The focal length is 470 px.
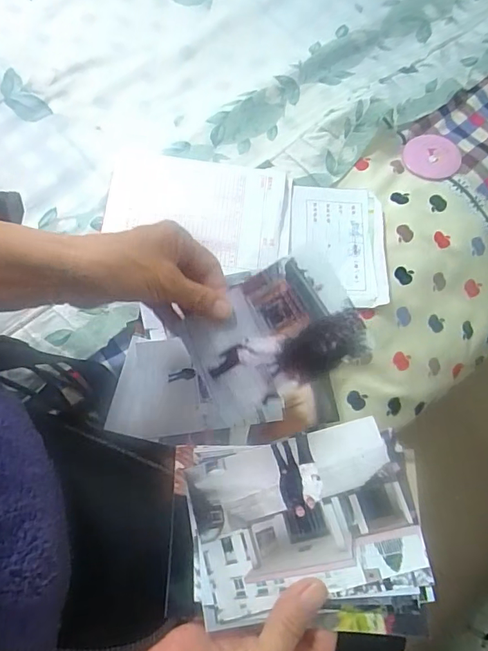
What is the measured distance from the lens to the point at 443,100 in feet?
1.980

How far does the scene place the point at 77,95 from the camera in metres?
0.565

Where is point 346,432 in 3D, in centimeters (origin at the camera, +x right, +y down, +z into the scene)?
(6.5, 6.7, 29.5)

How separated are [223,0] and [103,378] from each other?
21.58 inches

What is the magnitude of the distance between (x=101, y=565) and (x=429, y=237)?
0.454 meters

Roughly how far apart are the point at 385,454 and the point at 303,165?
369mm

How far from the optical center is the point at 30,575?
252mm

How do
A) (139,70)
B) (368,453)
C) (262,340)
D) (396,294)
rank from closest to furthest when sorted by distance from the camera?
1. (368,453)
2. (262,340)
3. (396,294)
4. (139,70)

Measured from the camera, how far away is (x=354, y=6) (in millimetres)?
642

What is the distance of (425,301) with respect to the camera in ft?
1.696

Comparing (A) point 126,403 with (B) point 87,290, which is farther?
(A) point 126,403

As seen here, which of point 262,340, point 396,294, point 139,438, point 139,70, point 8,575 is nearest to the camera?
point 8,575

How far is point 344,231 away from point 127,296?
276mm

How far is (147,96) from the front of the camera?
1.847 ft

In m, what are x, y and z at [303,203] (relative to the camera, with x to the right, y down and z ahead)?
(0.066, -0.134, 0.514)

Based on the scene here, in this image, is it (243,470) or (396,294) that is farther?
(396,294)

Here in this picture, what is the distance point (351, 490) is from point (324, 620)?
73 mm

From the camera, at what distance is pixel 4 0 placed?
62.2cm

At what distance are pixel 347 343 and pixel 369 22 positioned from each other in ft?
1.755

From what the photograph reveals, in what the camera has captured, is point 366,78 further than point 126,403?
Yes

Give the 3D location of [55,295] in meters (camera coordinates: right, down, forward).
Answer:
(-0.126, -0.020, 0.312)

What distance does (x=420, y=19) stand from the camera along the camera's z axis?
2.150 feet

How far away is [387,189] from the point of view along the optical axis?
53.8cm
